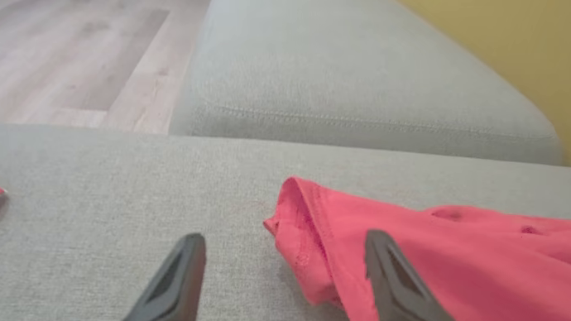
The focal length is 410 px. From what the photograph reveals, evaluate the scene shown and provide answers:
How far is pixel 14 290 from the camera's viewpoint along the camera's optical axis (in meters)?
0.190

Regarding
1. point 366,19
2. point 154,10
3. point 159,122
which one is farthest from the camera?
point 154,10

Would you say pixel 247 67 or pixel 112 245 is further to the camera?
pixel 247 67

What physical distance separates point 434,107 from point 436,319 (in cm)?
52.6

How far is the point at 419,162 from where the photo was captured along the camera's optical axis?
1.203ft

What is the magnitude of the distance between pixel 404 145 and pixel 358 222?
35.7cm

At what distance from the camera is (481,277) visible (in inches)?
7.25

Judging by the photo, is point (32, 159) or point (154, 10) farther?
point (154, 10)

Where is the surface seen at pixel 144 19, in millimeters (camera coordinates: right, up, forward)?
(-688, 682, 2046)

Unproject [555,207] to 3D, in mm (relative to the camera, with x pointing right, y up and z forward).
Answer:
(214, -37, 316)

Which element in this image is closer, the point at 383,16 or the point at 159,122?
the point at 383,16

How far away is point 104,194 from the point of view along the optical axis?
26.7 centimetres

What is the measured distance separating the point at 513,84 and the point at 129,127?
0.915 meters

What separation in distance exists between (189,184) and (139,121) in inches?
36.38

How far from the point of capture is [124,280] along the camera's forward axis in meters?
0.203

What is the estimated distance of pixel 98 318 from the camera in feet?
0.594

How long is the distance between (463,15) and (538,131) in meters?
0.520

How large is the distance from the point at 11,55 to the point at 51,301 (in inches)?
61.63

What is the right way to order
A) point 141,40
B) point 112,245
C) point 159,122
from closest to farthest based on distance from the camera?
point 112,245 → point 159,122 → point 141,40

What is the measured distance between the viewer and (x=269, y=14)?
0.805m

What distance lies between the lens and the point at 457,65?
27.16 inches

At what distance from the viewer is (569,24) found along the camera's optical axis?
2.198 ft

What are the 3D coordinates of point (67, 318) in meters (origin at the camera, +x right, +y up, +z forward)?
(-0.102, -0.074, 0.179)
